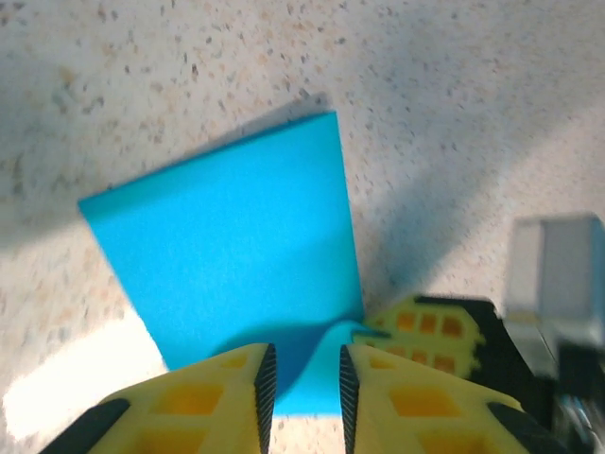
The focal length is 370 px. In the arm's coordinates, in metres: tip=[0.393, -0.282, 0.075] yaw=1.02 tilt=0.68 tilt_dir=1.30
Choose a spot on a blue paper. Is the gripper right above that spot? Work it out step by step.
Blue paper: pixel (228, 246)
Where the gripper would land: (207, 277)
Offset right in the picture ≈ 0.010 m
Offset up in the picture ≈ 0.011 m
Picture right, in the arm's axes = (cos(yaw), sin(yaw)) = (cos(1.02), sin(1.02)) = (0.523, 0.852)
Picture up, in the arm's axes = (-sin(yaw), cos(yaw)) = (-0.852, 0.523)
Move = offset right × picture right + offset up × picture up = 0.010 × (0.523, 0.852) + 0.011 × (-0.852, 0.523) = (-0.004, 0.014) m
New position = tip + move = (0.393, -0.282) + (-0.004, 0.014) = (0.389, -0.268) m
Distance to move = √((-0.004)² + 0.014²) = 0.015 m
Lined up (within 0.02 m)? 0.015 < 0.02, so yes
